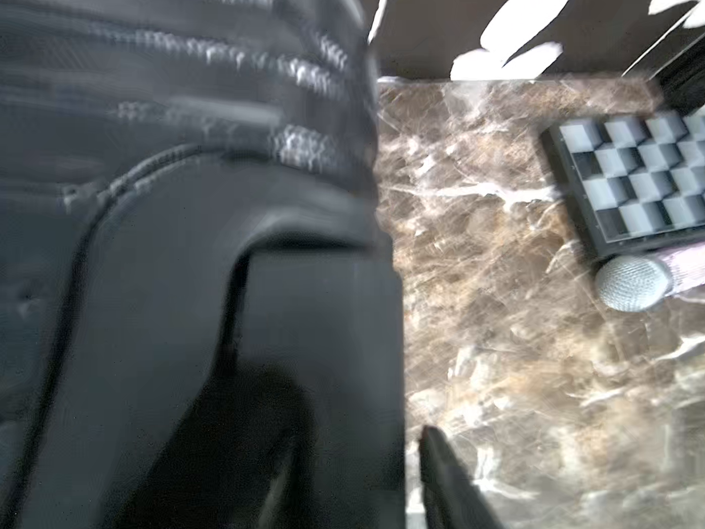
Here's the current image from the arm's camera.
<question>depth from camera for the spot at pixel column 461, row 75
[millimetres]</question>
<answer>Approximately 389 millimetres</answer>
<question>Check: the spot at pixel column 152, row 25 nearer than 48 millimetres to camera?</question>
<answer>No</answer>
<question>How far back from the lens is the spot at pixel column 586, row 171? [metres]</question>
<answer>Approximately 0.349 metres</answer>
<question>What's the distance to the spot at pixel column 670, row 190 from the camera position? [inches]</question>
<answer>Approximately 14.2 inches</answer>
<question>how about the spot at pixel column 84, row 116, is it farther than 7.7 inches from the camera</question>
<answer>No</answer>
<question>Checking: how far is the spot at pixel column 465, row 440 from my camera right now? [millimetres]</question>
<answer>Approximately 284 millimetres</answer>
